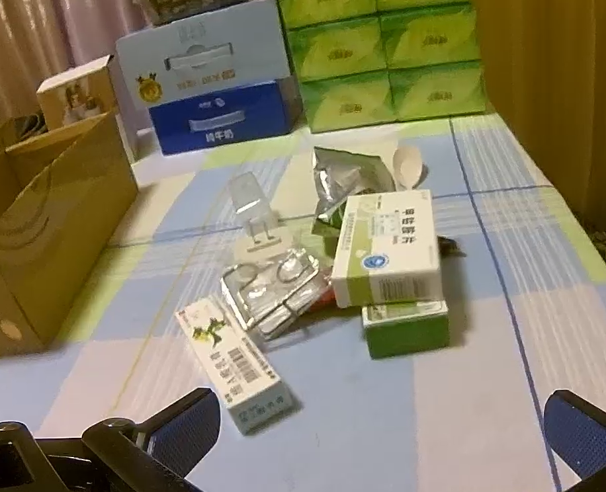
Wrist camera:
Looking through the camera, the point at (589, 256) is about 0.360 m away.
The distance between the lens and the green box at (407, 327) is 0.313 m.
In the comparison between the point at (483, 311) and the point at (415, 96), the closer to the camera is the point at (483, 311).
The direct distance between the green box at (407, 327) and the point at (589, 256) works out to 0.181 m.
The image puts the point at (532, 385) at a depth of 0.273 m.
